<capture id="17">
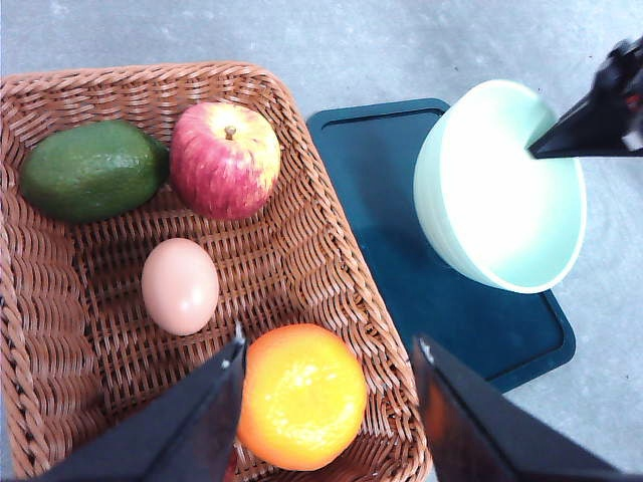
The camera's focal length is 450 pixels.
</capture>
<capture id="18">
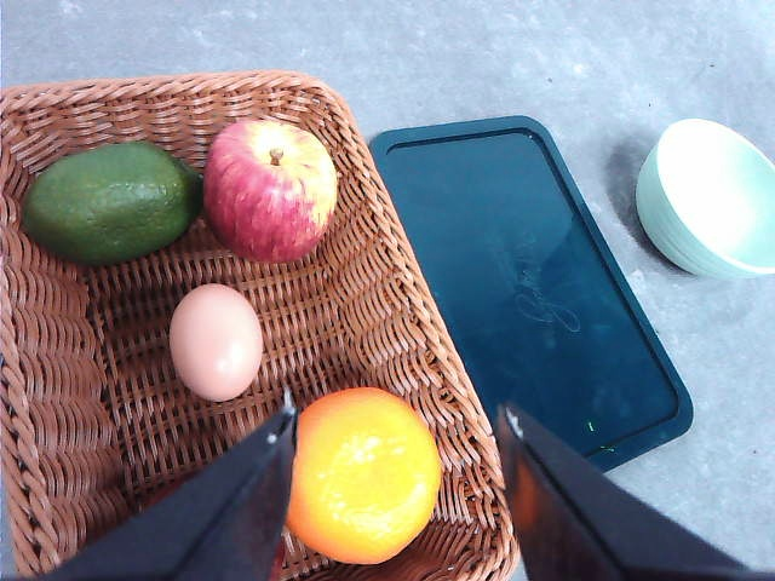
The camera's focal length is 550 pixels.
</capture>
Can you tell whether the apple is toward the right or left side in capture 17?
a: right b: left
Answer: b
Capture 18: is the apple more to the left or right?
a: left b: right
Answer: a
